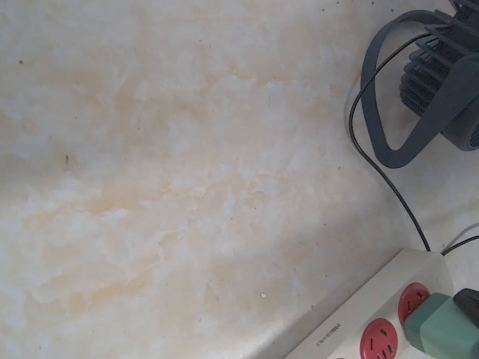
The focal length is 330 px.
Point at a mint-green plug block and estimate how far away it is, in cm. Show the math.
Position in the image: (442, 332)
Opposite edges: (431, 355), (469, 320)
Size in the image = √((469 − 431)² + (355 − 320)²) = 52 px
Actual size ≈ 3.3 cm
Depth = focal length × actual size ÷ size in the image = 330 × 3.3 ÷ 52 = 20.9 cm
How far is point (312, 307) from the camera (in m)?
0.254
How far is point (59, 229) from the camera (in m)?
0.191
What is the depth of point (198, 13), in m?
0.223
